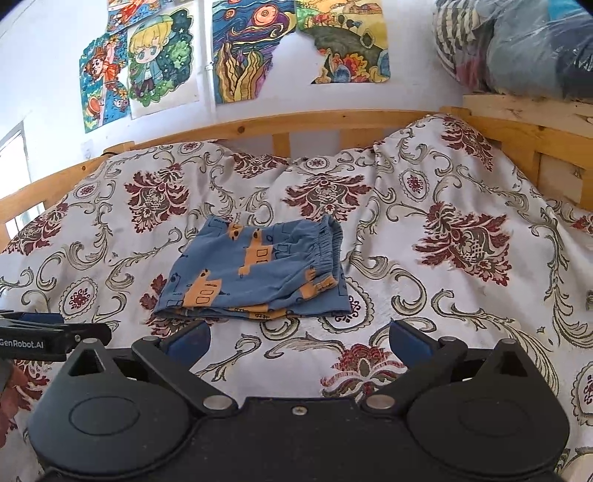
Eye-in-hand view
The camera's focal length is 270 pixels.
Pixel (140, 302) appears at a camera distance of 330 mm.
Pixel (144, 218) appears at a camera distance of 485 mm.
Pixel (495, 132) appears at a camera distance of 501 mm.
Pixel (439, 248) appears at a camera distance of 343 mm.
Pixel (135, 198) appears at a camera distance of 492 mm.
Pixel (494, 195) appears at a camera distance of 394 mm.
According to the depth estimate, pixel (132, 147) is 729 mm from the camera.
